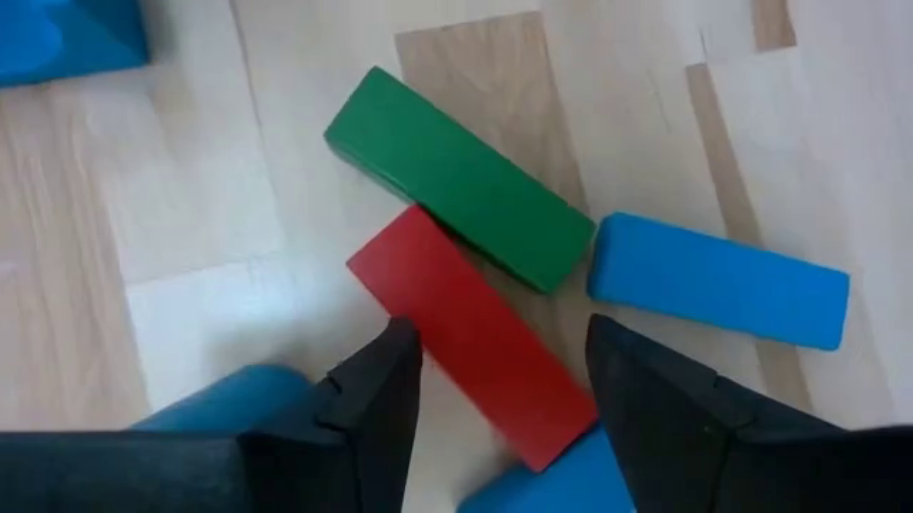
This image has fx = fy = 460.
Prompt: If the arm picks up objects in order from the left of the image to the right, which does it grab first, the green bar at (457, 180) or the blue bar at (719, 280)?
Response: The green bar

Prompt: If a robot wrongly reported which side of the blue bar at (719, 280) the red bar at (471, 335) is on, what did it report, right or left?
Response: Right

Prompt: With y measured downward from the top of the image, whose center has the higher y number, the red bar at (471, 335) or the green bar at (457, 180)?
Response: The red bar

